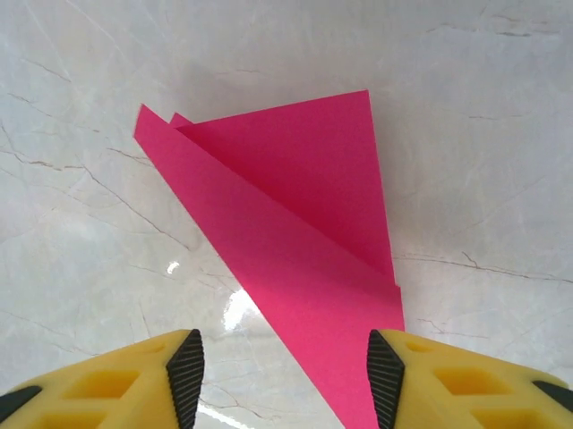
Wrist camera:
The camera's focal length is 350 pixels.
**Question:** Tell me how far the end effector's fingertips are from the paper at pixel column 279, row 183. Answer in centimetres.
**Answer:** 5.3 centimetres

